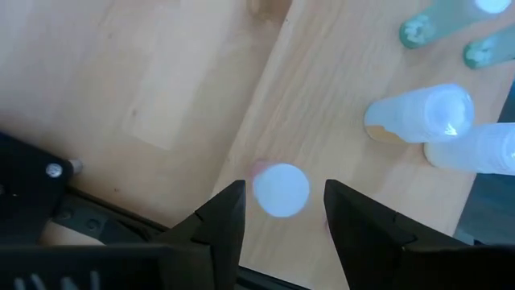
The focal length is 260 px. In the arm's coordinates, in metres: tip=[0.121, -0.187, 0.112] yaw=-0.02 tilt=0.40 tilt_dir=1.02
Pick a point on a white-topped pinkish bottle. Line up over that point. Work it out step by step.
White-topped pinkish bottle: at (280, 191)
Where the gripper would land: (273, 186)
Offset right in the picture ≈ 0.003 m
Offset up in the picture ≈ -0.003 m
Picture right, in the arm's axes = (cos(yaw), sin(yaw)) = (cos(-0.02), sin(-0.02)) = (1.000, -0.020)
Picture up, in the arm's axes = (-sin(yaw), cos(yaw)) = (0.020, 1.000)
Move = offset right * picture right + offset up * picture up = 0.003 * (1.000, -0.020) + (-0.003) * (0.020, 1.000) = (0.003, -0.003) m
New position = tip + move = (0.121, -0.187) + (0.003, -0.003) = (0.124, -0.190) m
Length of the move = sqrt(0.003^2 + (-0.003)^2) = 0.004 m
Lined up to begin with (within 0.02 m)? 0.004 < 0.02, so yes
